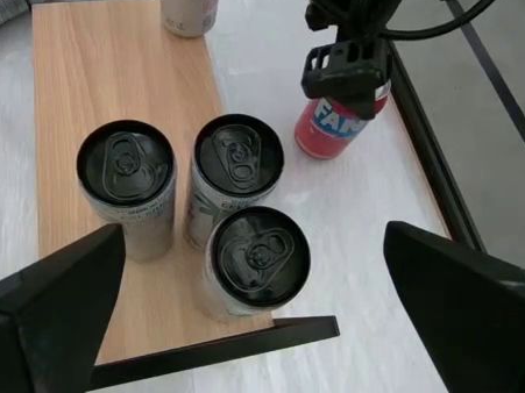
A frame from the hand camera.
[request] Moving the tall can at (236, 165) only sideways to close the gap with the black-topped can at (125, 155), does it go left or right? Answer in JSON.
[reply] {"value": "left"}
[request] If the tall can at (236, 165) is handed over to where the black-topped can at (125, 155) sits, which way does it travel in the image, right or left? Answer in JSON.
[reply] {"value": "left"}
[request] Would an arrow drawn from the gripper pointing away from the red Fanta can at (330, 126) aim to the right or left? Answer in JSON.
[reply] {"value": "left"}
